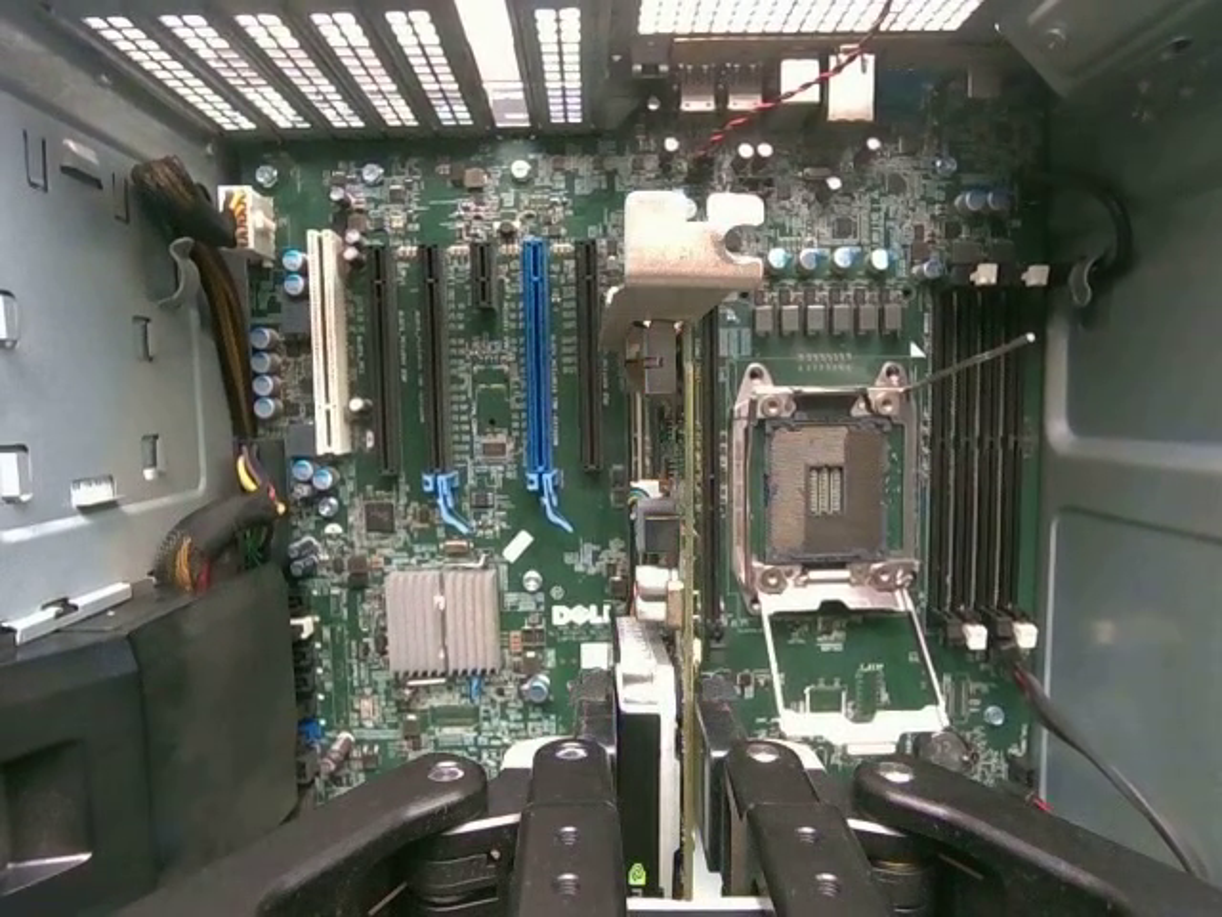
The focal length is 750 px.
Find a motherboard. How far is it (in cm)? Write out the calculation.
Pixel: (493, 467)
Endpoints: (285, 441), (1037, 426)
Apparent span = √((1037 − 285)² + (441 − 426)²) = 752 px
Physical span ≈ 30.8 cm
Depth = focal length × physical span / apparent span = 750 × 30.8 / 752 = 30.7 cm
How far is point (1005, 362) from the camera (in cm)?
30.6
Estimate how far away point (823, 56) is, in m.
0.270
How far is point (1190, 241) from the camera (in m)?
0.238
